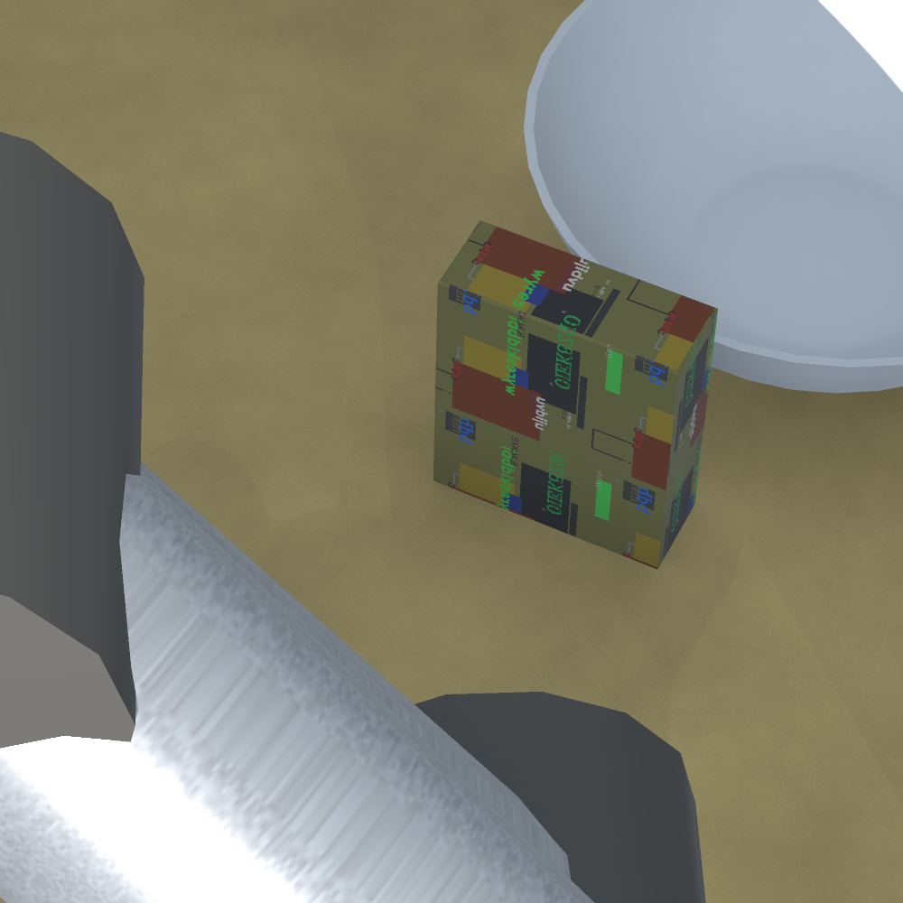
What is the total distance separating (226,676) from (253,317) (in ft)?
1.676

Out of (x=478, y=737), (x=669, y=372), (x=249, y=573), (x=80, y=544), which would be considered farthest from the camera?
(x=669, y=372)

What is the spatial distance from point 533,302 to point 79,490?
41.3cm

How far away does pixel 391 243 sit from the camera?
1.087 metres

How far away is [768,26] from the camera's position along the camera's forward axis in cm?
110.9

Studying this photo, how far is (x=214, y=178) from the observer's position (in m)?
1.104

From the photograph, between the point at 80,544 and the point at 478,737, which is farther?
the point at 478,737

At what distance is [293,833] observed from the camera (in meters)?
0.560

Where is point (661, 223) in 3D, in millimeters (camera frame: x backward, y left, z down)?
(-1087, -67, -72)

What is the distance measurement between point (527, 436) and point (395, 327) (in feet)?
0.304

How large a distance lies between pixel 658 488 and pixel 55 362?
43.5 cm

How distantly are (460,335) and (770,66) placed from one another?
0.649 feet

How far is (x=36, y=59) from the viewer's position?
1.137 metres

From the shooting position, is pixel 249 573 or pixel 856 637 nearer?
pixel 249 573

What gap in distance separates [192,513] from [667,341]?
34.8 centimetres

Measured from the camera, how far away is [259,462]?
1030 millimetres

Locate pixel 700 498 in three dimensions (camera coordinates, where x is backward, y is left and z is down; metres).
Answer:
(-1.024, -0.075, 0.014)

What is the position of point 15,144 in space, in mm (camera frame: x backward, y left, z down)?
(-582, 74, -52)

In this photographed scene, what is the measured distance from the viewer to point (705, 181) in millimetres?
1100

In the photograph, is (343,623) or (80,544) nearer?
(80,544)

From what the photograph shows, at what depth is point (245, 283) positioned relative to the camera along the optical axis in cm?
107.6

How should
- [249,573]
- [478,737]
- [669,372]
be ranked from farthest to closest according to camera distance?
1. [669,372]
2. [478,737]
3. [249,573]

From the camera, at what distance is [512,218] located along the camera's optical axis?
43.12 inches
